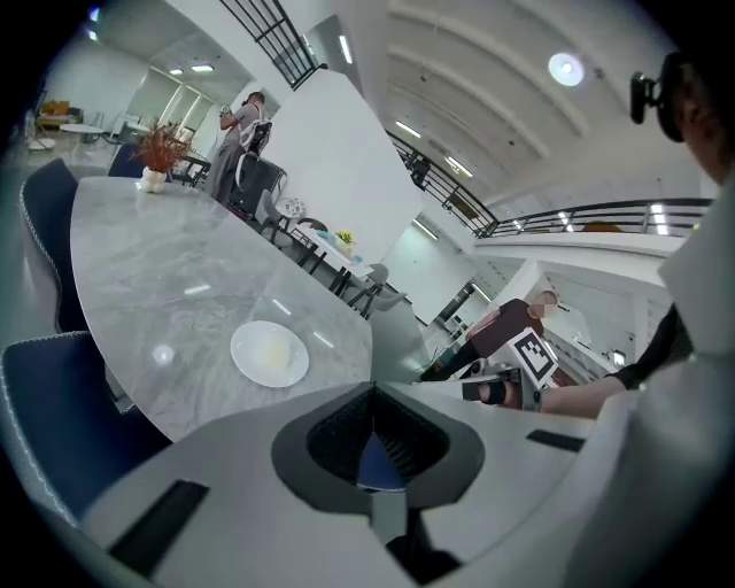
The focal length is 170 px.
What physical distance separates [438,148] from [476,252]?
427.8cm

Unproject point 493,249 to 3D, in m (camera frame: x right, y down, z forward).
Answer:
(2.724, -1.028, 3.283)

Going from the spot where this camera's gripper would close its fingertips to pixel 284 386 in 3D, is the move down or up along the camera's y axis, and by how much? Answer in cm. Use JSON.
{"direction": "down", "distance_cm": 10.5}

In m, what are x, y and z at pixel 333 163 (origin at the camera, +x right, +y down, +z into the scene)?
(-0.653, -2.422, 2.675)

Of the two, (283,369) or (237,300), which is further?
(237,300)

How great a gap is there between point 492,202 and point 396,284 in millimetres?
4546

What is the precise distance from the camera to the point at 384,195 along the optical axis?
2.90 metres

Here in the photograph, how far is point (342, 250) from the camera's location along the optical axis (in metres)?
1.48

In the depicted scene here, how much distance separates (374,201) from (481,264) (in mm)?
3711

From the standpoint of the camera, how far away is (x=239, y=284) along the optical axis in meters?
0.38

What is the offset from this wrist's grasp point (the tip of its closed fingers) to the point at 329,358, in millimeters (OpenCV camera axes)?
(-105, 98, 288)

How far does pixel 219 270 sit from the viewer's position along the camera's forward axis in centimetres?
35.8

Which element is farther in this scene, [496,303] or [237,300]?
[496,303]

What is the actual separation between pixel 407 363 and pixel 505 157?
258.62 inches

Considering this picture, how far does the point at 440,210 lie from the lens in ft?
13.38

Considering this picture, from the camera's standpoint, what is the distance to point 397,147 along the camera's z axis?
4.02 m

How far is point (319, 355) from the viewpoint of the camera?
38.8cm

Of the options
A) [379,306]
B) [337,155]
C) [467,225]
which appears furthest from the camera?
[467,225]

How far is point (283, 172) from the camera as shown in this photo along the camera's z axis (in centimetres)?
252.5

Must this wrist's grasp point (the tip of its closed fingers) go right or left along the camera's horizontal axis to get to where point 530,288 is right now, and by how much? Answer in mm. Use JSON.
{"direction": "right", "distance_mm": 2137}

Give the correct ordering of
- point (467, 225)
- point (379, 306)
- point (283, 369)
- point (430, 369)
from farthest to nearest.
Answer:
1. point (467, 225)
2. point (430, 369)
3. point (379, 306)
4. point (283, 369)

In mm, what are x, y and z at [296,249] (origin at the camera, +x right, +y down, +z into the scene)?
(-1394, -895, 3127)

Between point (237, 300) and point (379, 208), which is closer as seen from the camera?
point (237, 300)

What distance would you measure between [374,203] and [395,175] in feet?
2.18

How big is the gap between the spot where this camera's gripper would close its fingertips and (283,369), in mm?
264

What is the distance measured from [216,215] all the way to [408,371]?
8.037 ft

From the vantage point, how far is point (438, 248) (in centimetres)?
515.8
